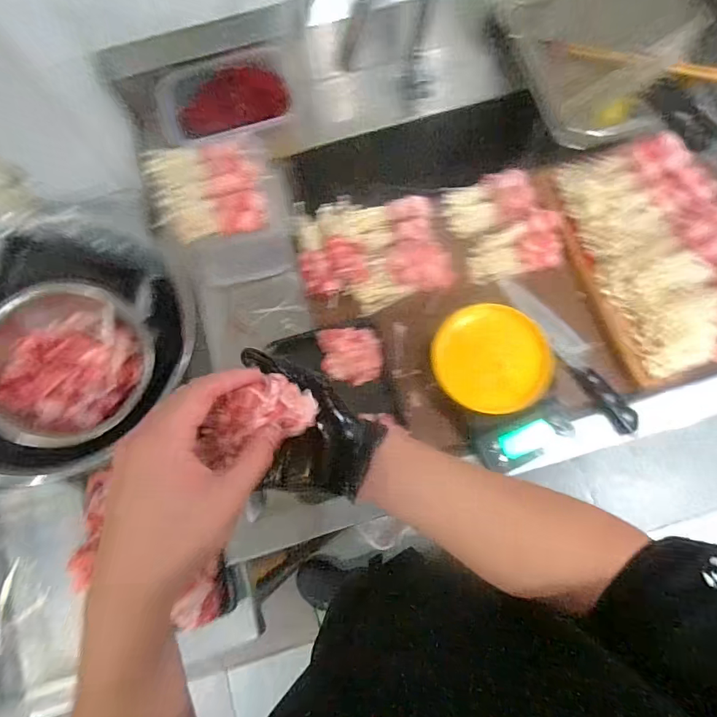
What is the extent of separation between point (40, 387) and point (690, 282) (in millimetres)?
816

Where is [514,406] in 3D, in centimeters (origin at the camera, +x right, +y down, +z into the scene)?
(20.2, 6.4, 56.3)

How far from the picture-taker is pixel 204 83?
0.726m

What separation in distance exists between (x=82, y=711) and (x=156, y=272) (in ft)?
1.769

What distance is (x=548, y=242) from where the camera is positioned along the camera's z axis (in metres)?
0.620

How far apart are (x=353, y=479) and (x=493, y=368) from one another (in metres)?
0.294

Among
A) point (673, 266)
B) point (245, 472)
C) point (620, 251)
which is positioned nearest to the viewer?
point (245, 472)

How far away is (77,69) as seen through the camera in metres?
0.614

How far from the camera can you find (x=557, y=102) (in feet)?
2.335

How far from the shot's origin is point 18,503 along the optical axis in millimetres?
630

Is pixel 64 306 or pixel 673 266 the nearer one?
pixel 673 266

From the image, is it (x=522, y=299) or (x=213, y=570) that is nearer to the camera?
(x=213, y=570)

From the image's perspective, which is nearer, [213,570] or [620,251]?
[213,570]

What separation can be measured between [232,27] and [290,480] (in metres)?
0.684

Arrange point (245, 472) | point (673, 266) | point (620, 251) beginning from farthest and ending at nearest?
point (620, 251)
point (673, 266)
point (245, 472)

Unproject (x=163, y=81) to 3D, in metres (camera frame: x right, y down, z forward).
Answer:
(-0.282, -0.401, 0.703)

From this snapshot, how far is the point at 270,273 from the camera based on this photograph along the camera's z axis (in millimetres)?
670

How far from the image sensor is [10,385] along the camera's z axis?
22.39 inches

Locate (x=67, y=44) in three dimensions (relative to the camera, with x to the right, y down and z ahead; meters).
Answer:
(-0.356, -0.384, 0.602)

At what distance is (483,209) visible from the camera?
0.675m

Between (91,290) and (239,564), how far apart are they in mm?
384

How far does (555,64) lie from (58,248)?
760 millimetres

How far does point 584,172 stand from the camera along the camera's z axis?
65.6 cm
